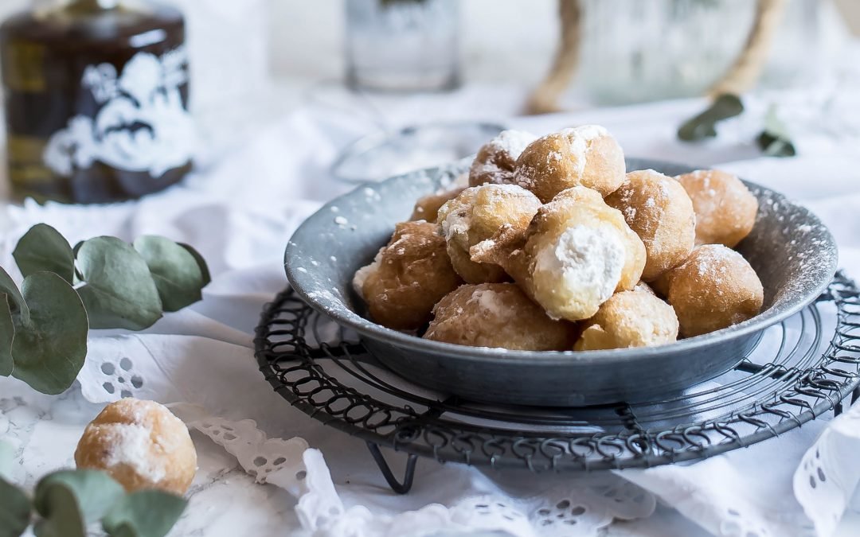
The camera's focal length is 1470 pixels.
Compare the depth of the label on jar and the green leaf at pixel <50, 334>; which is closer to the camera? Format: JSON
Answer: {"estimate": "green leaf"}
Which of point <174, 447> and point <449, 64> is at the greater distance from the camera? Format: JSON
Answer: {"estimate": "point <449, 64>"}
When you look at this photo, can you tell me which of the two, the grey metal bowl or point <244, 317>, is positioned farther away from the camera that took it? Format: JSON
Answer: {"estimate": "point <244, 317>"}
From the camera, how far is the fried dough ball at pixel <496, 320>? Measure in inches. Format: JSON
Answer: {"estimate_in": 22.0}
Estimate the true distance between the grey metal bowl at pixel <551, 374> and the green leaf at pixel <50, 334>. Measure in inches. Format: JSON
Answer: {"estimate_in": 8.4}
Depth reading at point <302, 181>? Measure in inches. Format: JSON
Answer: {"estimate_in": 37.4}
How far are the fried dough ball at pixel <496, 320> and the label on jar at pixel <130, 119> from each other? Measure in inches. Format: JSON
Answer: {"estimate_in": 15.1}
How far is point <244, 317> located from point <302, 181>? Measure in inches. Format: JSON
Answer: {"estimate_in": 10.0}
